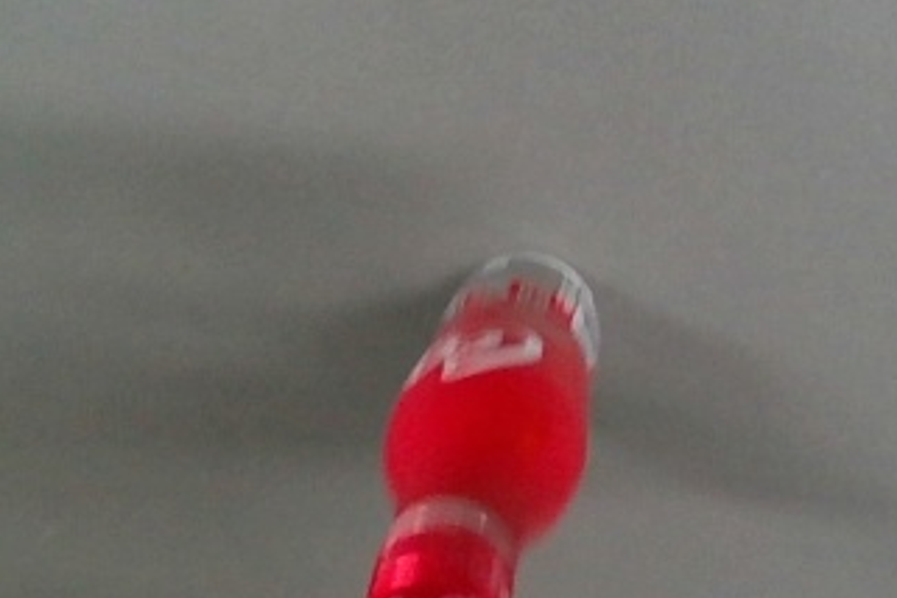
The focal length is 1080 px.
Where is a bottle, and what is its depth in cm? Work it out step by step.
Position in the image: (487, 434)
Edge pixels: (391, 417), (566, 504)
Apparent size = √((566 - 391)² + (504 - 417)²) = 195 px
Actual size ≈ 4.6 cm
Distance = focal length × actual size / apparent size = 1080 × 4.6 / 195 = 25.5 cm
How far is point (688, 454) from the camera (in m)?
0.386
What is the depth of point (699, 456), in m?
0.386
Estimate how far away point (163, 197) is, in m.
0.366
